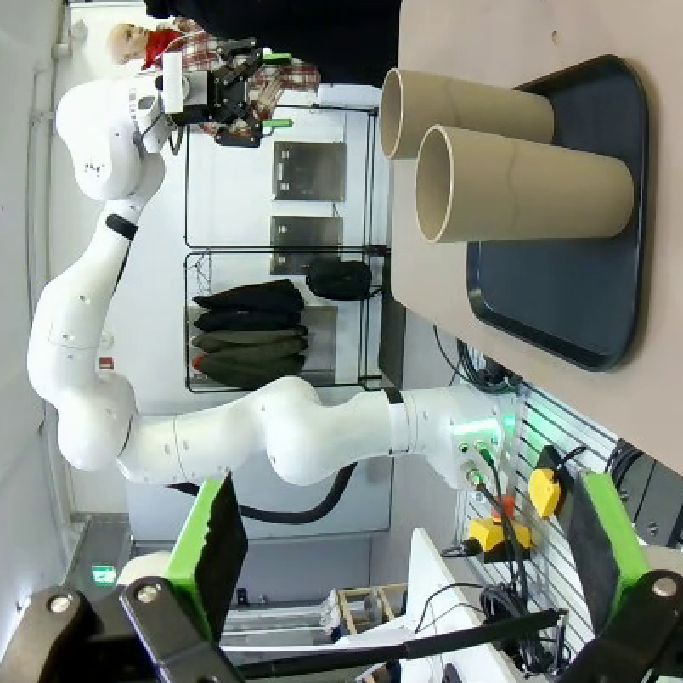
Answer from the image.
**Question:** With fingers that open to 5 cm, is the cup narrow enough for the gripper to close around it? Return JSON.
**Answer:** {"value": false}

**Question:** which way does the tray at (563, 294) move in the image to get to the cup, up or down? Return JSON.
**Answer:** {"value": "up"}

